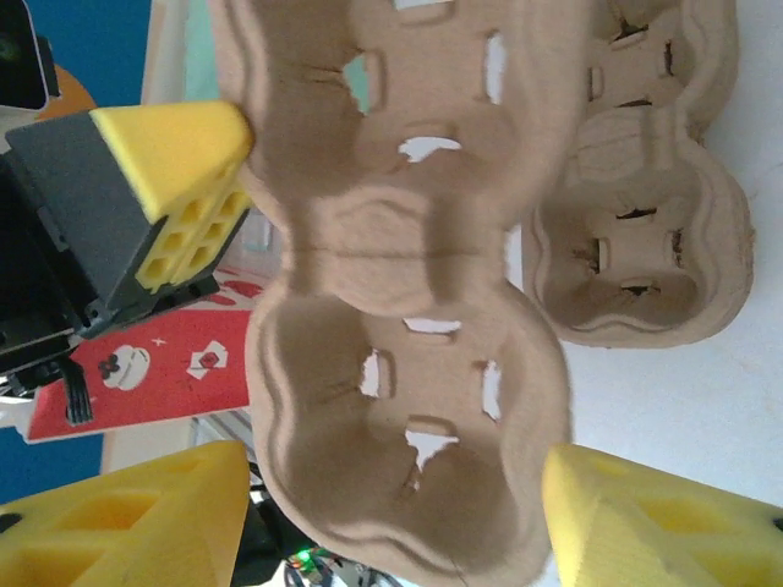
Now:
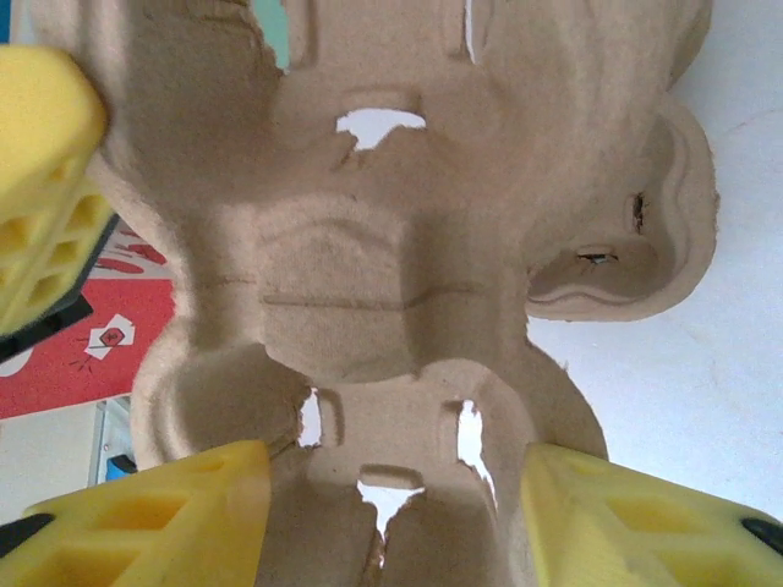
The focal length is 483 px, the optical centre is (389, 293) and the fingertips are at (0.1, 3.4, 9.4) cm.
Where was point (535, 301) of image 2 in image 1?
[576, 329]
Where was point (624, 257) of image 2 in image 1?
[665, 289]
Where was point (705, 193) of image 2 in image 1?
[731, 229]
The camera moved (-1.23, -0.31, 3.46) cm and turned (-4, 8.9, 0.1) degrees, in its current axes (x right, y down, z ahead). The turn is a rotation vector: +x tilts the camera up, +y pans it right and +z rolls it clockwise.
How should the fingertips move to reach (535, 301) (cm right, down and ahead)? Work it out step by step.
Same point in image 1: (576, 329)
Lens distortion: small
Corrected for the turn = (576, 329) rotated by (4, -8.9, -0.1) degrees = (494, 294)
Parallax in x = 494 - 535 = -41 px
Pixels from centre = 494 - 389 = 105 px
Depth = (focal length × move right - pixels from centre × move ahead) / parallax = (483 × (-1.23) - 105 × 3.46) / (-41) = (-594.09 - 363.3) / (-41) = -957.39 / (-41) = 23.4 cm
Right of the camera = (x - centre x) × depth / focal length = (535 - 389) × 23.4 / 483 = 7.1 cm
Down from the camera = (y - centre y) × depth / focal length = (301 - 293) × 23.4 / 483 = 0.4 cm
Offset = (right, down, depth) - fingertips = (7.1, 0.4, 23.4) - (0.1, 3.4, 9.4) = (7.0, -3.0, 14.0) cm
Would closing now pinch that exact spot? no
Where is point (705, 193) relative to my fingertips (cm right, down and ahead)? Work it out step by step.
Same point in image 1: (731, 229)
Lens distortion: small
Corrected for the turn = (731, 229) rotated by (4, -8.9, -0.1) degrees = (632, 201)
Parallax in x = 632 - 705 = -73 px
Pixels from centre = 632 - 389 = 243 px
Depth = (focal length × move right - pixels from centre × move ahead) / parallax = (483 × (-1.23) - 243 × 3.46) / (-73) = (-594.09 - 840.78) / (-73) = -1434.87 / (-73) = 19.7 cm
Right of the camera ≈ 13.1 cm
Down from the camera ≈ -4.1 cm
Offset = (right, down, depth) - fingertips = (13.1, -4.1, 19.7) - (0.1, 3.4, 9.4) = (13.0, -7.5, 10.3) cm
Would closing now pinch that exact spot? no
